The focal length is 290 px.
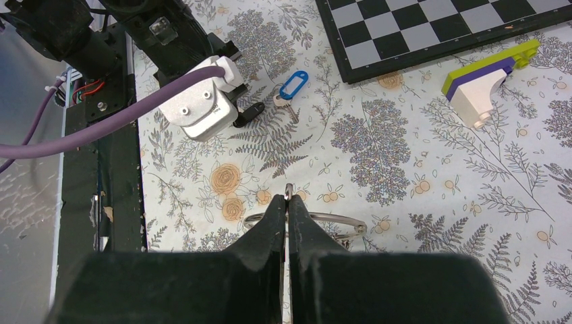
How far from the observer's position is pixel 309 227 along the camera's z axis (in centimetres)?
9.9

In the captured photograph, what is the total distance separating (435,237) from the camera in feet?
0.936

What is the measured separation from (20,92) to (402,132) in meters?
0.643

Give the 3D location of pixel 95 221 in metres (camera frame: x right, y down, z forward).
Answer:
(-0.251, 0.073, 0.375)

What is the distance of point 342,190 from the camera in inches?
12.75

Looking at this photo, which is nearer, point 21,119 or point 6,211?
point 6,211

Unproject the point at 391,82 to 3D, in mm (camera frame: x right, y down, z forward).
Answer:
(128, -103, 361)

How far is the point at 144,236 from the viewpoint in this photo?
35.7cm

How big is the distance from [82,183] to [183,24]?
28.7 cm

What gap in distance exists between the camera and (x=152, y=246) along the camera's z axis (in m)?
0.348

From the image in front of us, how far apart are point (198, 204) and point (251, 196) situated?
0.068 metres

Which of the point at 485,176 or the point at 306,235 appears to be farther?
the point at 485,176

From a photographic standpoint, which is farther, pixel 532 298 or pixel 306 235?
pixel 532 298

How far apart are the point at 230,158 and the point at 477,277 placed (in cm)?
35.3

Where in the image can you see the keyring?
(330,217)

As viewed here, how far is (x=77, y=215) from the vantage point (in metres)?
0.385

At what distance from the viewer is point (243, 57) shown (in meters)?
0.431

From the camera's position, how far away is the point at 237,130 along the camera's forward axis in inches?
15.12
